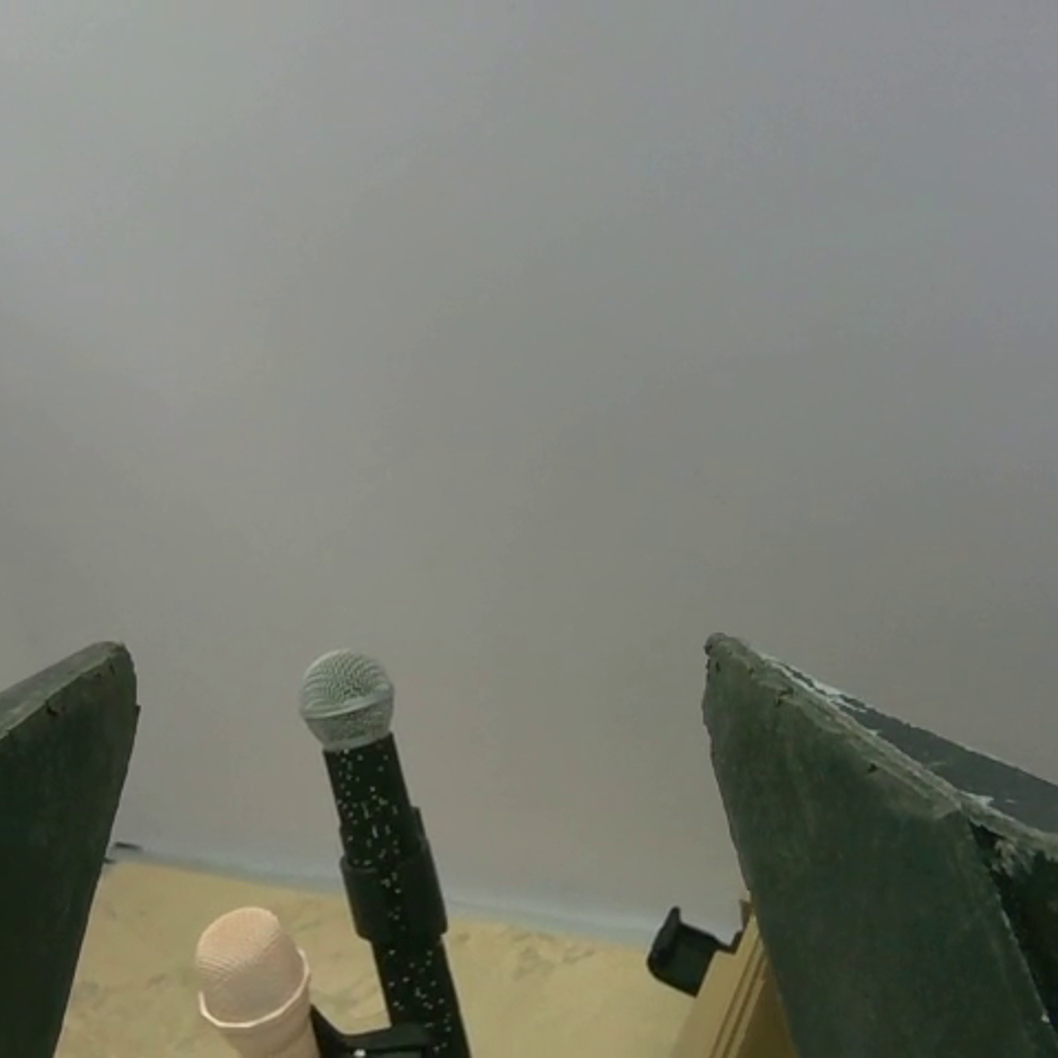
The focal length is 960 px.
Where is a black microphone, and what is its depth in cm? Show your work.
Position in the image: (393, 891)
Endpoints: (343, 868), (428, 847)
Size in the image = sqrt((428 - 343)^2 + (868 - 847)^2) = 88 px
True size ≈ 4.6 cm
Distance from the camera = focal length * true size / size in the image = 960 * 4.6 / 88 = 50.2 cm
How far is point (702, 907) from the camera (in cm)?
84.4
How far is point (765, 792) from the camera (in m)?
0.119
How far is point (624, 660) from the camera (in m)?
0.776
